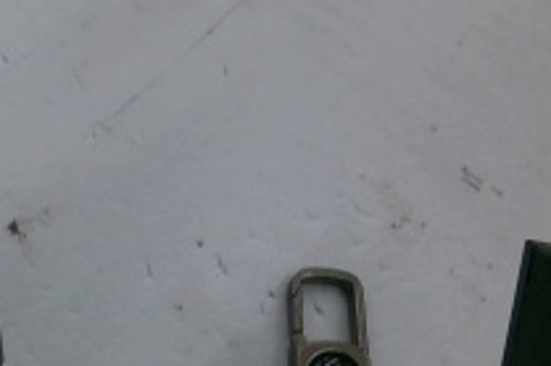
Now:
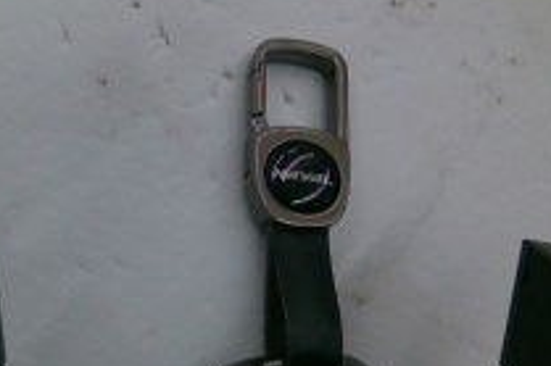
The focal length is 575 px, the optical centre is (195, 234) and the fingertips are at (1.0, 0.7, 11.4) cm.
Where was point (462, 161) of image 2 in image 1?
[457, 352]
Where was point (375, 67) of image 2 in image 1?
[383, 279]
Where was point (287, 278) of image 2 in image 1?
out of view
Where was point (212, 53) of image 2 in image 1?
[259, 279]
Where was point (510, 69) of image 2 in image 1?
[488, 273]
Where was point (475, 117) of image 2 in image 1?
[465, 314]
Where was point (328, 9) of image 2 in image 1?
[344, 235]
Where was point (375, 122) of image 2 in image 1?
[387, 325]
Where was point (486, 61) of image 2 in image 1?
[469, 268]
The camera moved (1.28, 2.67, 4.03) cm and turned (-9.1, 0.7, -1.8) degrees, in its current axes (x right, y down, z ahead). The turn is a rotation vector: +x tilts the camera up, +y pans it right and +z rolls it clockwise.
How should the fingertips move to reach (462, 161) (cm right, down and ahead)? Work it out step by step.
In image 1: (457, 352)
Lens distortion: small
With the camera's turn undone = (457, 352) rotated by (9.1, -0.7, 1.8) degrees = (441, 267)
Parallax in y = 267 − 161 = 106 px
Pixels from centre = 267 − 234 = 33 px
Depth = (focal length × move down − pixels from centre × move ahead) / parallax = (575 × 2.67 − 33 × 4.03) / 106 = (1535.25 − 132.99) / 106 = 1402.26 / 106 = 13.2 cm
Right of the camera = (x − centre x) × depth / focal length = (462 − 195) × 13.2 / 575 = 6.1 cm
Down from the camera = (y − centre y) × depth / focal length = (161 − 234) × 13.2 / 575 = -1.7 cm
From the fingertips = (right, down, depth) − fingertips = (6.1, -1.7, 13.2) − (1.0, 0.7, 11.4) = (5.1, -2.4, 1.8) cm
Between the fingers? no
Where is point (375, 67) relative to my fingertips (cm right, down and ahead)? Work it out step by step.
In image 1: (383, 279)
Lens distortion: small
With the camera's turn undone = (383, 279) rotated by (9.1, -0.7, 1.8) degrees = (375, 193)
Parallax in y = 193 − 67 = 126 px
Pixels from centre = 193 − 234 = -41 px
Depth = (focal length × move down − pixels from centre × move ahead) / parallax = (575 × 2.67 − (-41) × 4.03) / 126 = (1535.25 − (-165.23)) / 126 = 1700.48 / 126 = 13.5 cm
Right of the camera = (x − centre x) × depth / focal length = (375 − 195) × 13.5 / 575 = 4.2 cm
Down from the camera = (y − centre y) × depth / focal length = (67 − 234) × 13.5 / 575 = -3.9 cm
From the fingertips = (right, down, depth) − fingertips = (4.2, -3.9, 13.5) − (1.0, 0.7, 11.4) = (3.2, -4.6, 2.1) cm
Between the fingers? no
